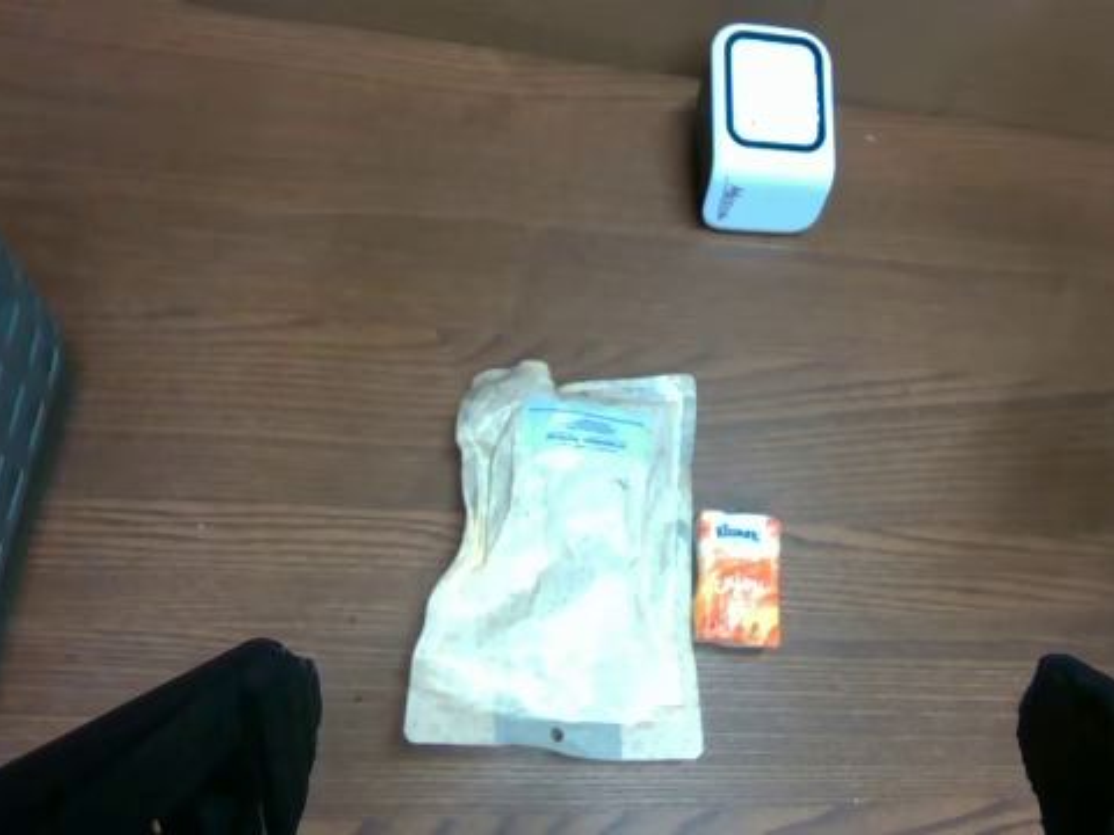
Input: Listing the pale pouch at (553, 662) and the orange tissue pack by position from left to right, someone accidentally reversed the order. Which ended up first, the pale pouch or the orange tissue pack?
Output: the orange tissue pack
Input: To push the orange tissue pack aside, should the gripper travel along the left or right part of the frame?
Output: right
